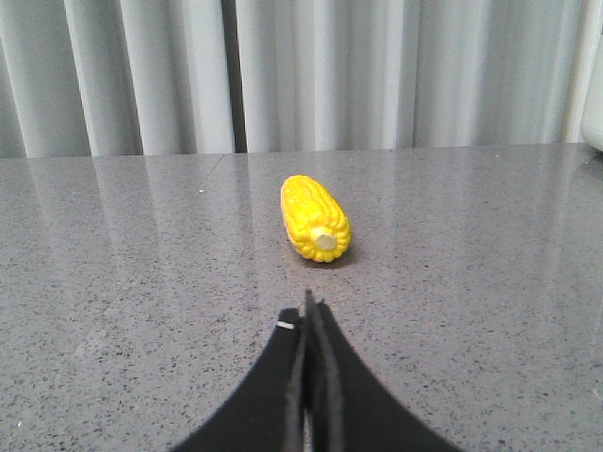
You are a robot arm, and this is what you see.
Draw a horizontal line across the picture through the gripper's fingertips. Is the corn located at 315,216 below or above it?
Above.
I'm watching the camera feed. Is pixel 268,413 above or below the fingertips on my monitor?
Below.
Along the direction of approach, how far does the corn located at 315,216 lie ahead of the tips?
24 cm.
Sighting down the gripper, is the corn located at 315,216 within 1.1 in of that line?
no
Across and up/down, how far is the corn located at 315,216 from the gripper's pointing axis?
1 cm right, then 6 cm down.
